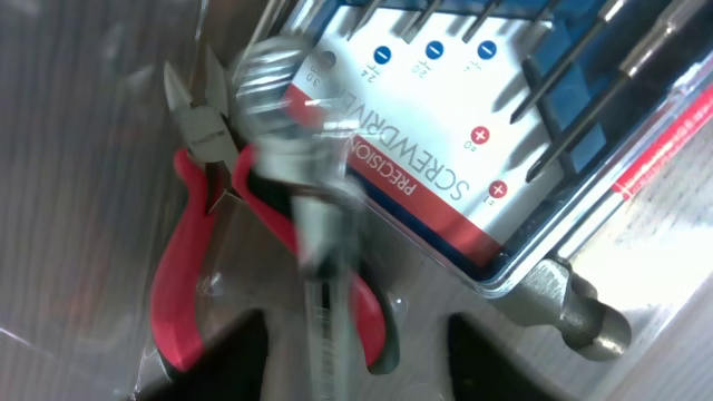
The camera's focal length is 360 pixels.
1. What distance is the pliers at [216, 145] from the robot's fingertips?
6.1 centimetres
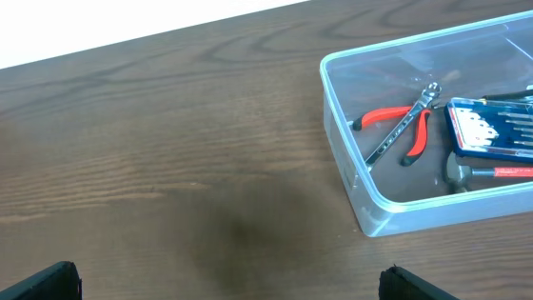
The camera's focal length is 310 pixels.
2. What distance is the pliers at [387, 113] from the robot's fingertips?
36.2 centimetres
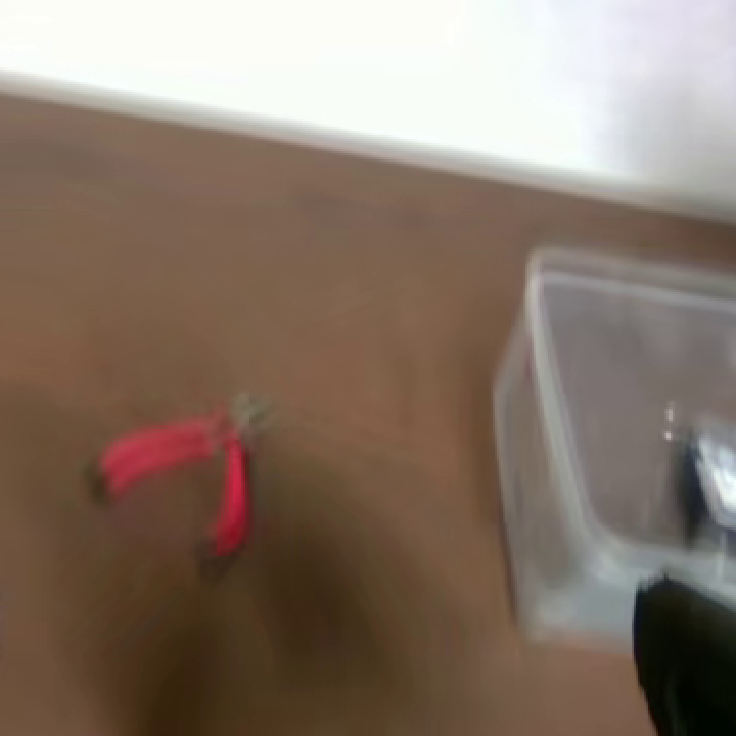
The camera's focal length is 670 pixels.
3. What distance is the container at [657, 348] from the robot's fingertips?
37.2 centimetres
